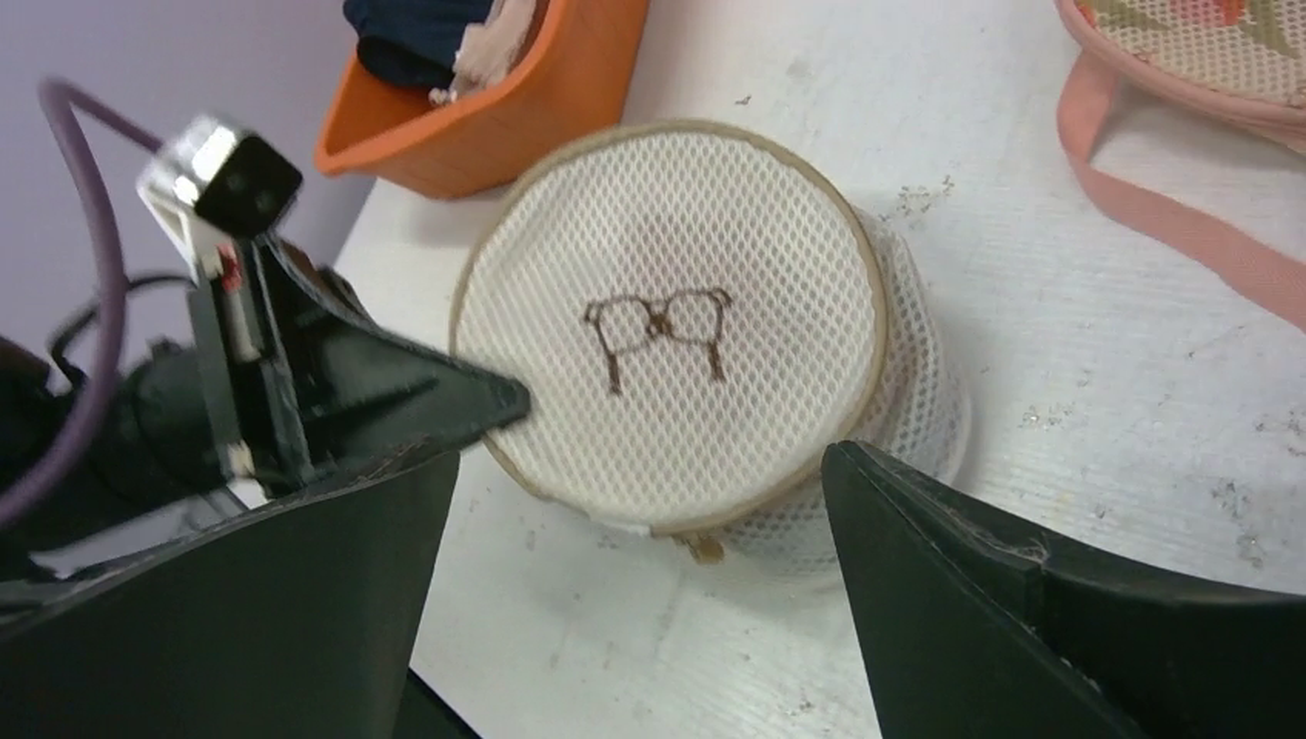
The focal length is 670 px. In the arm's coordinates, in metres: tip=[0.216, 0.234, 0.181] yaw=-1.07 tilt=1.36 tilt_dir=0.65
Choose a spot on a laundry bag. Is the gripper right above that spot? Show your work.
Laundry bag: pixel (687, 293)
Where the gripper would land: (884, 561)
Error right in the picture ~ -0.023 m
Error up in the picture ~ 0.082 m
Picture right, in the arm's axes = (cos(yaw), sin(yaw)) = (cos(-1.07), sin(-1.07)) = (0.480, -0.877)
Picture up, in the arm's axes = (-sin(yaw), cos(yaw)) = (0.877, 0.480)
Move = error right * picture right + error up * picture up = -0.023 * (0.480, -0.877) + 0.082 * (0.877, 0.480) = (0.061, 0.060) m
New position = tip + move = (0.216, 0.234) + (0.061, 0.060) = (0.277, 0.294) m
Length of the move = sqrt(0.061**2 + 0.060**2) = 0.086 m
Lined up (within 0.02 m)? 0.086 >= 0.02, so no
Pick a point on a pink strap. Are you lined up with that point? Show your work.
Pink strap: pixel (1263, 273)
Where the gripper would land: (884, 561)
Error right in the picture ~ 0.152 m
Error up in the picture ~ 0.084 m
Picture right, in the arm's axes = (cos(yaw), sin(yaw)) = (cos(-1.07), sin(-1.07)) = (0.480, -0.877)
Picture up, in the arm's axes = (-sin(yaw), cos(yaw)) = (0.877, 0.480)
Move = error right * picture right + error up * picture up = 0.152 * (0.480, -0.877) + 0.084 * (0.877, 0.480) = (0.147, -0.093) m
New position = tip + move = (0.216, 0.234) + (0.147, -0.093) = (0.363, 0.141) m
Length of the move = sqrt(0.147**2 + (-0.093)**2) = 0.174 m
Lined up (within 0.02 m)? 0.174 >= 0.02, so no
